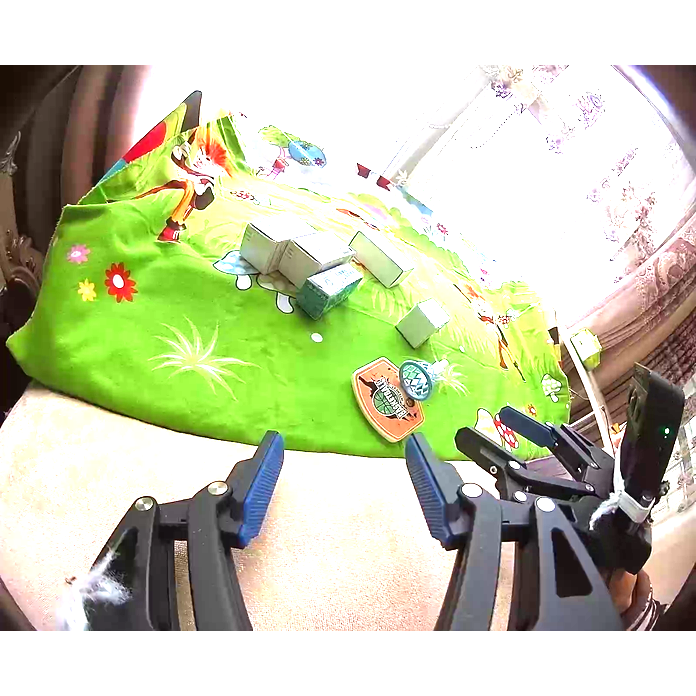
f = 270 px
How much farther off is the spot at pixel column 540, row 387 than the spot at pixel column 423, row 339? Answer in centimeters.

approx. 15.7 centimeters

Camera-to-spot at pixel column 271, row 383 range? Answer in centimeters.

approx. 18.6 centimeters

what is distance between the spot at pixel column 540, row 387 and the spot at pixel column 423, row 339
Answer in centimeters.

approx. 36.0 centimeters

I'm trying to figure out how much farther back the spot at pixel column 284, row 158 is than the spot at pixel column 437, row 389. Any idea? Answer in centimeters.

approx. 14.7 centimeters

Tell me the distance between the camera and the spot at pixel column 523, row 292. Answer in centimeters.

approx. 58.2 centimeters

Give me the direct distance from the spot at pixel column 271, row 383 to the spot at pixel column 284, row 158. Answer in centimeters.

approx. 50.9 centimeters

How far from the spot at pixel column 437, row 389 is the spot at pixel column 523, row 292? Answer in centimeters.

approx. 53.6 centimeters

